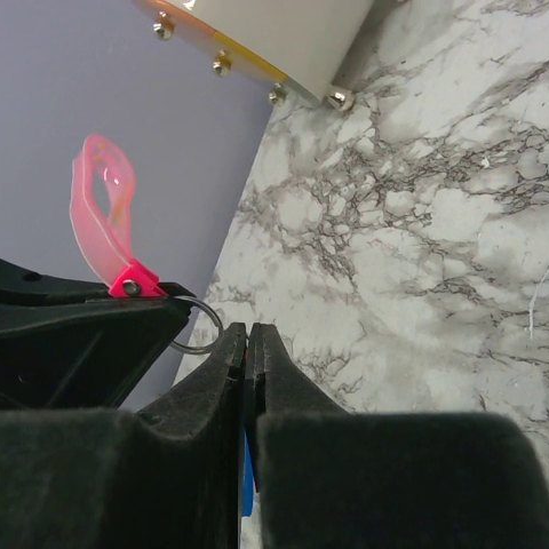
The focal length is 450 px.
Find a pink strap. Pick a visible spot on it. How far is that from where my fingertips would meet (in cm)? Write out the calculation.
Where the fingertips would meet: at (251, 332), depth ≈ 14.9 cm
Pink strap: at (103, 237), depth ≈ 17.7 cm
Forward = object depth − fingertip depth = 17.7 − 14.9 = 2.8 cm
Right of the fingertips ≈ -6.0 cm
Down from the fingertips ≈ -3.4 cm
Distance = √(forward² + right² + down²) = √(2.8² + (-6.0)² + (-3.4)²) = 7.4 cm
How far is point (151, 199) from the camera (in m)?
0.715
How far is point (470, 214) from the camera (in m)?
0.317
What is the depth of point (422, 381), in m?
0.309
